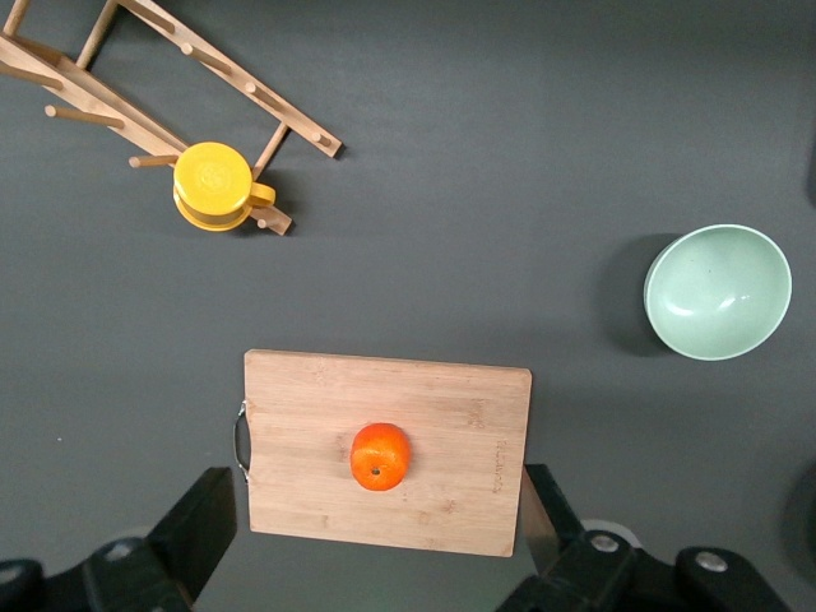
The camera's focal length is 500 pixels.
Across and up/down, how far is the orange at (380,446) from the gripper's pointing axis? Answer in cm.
2.4 cm to the left, 11.6 cm down
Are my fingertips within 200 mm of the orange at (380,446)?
No
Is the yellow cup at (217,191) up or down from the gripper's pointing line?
Up
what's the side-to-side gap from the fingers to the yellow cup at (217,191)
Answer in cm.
16.7 cm to the left
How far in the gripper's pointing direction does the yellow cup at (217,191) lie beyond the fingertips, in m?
0.296 m
